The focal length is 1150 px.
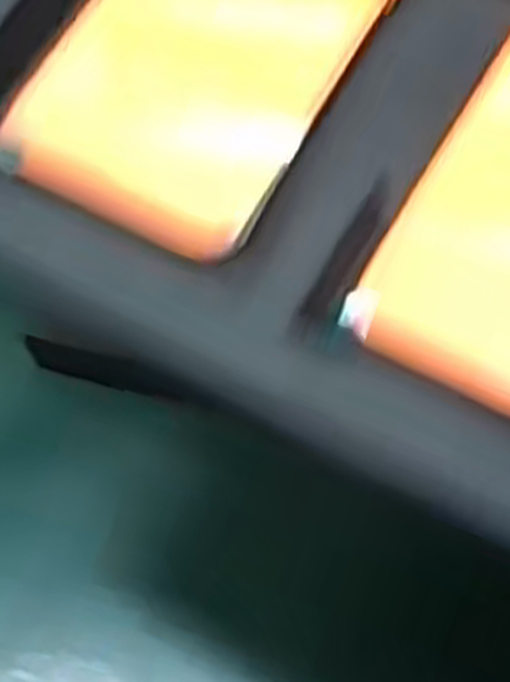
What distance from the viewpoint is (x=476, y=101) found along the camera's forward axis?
0.309m

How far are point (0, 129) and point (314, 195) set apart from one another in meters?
0.090

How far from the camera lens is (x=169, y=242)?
0.311 m

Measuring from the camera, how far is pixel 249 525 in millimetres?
566

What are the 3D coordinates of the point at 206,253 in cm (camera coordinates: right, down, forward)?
(-1.2, -2.3, 30.7)

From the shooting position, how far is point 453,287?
287mm

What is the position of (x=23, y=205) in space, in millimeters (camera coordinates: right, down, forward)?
(-62, -37, 324)

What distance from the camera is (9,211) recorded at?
1.062 feet

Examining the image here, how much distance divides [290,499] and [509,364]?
0.304 metres

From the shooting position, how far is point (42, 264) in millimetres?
319

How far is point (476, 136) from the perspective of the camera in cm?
30.4

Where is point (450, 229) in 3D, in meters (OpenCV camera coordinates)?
(0.050, -0.029, 0.293)

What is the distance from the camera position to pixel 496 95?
309 millimetres

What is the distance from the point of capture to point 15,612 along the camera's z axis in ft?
1.784
